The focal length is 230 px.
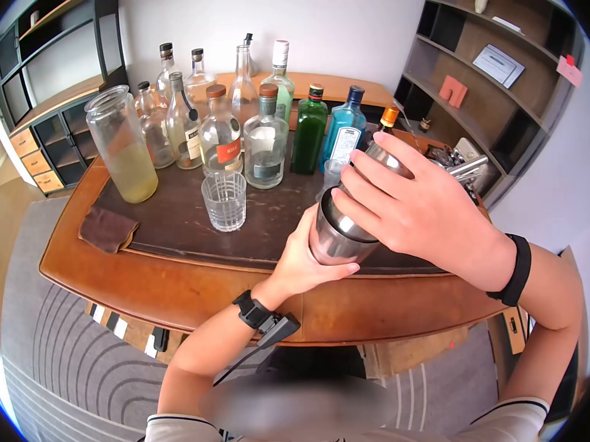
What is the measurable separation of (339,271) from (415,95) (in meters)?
1.709

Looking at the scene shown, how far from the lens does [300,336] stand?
0.340 m

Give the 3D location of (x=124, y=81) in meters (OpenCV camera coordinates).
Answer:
(-1.168, -0.947, 0.984)

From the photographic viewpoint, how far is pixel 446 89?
1.057 metres

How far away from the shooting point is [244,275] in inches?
15.00

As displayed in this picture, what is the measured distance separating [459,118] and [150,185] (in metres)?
1.496

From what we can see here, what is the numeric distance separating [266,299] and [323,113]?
38.0cm

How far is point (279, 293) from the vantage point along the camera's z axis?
0.969 ft

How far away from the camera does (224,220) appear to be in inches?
15.82

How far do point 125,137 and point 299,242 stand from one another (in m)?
0.400

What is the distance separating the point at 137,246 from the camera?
1.243 feet

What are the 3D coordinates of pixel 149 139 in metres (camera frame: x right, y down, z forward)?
(-0.350, -0.193, 0.435)

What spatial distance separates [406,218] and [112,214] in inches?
23.23

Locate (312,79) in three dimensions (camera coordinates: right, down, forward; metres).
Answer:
(0.121, -0.934, 1.288)

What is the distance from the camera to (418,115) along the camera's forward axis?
146.4 centimetres

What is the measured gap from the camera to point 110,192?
46.7cm

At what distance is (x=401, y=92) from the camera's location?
55.00 inches
